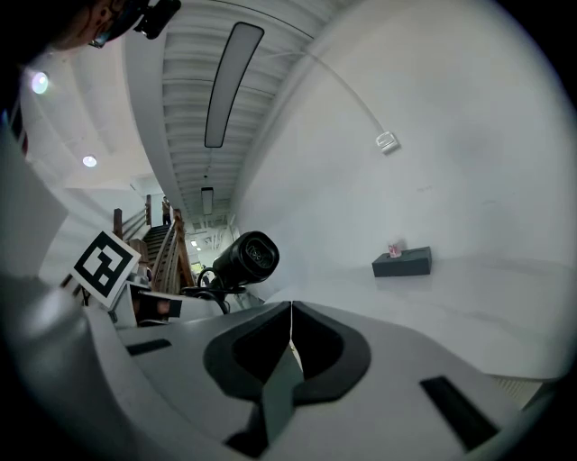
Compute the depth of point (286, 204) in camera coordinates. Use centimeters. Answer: 125.0 centimeters
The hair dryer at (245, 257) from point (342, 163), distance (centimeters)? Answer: 79.3 centimeters
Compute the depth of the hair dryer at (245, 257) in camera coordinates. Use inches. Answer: 6.8 inches
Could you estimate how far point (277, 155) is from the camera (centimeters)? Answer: 122.3 centimeters
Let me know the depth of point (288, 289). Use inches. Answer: 32.1 inches
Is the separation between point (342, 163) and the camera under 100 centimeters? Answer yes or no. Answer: yes
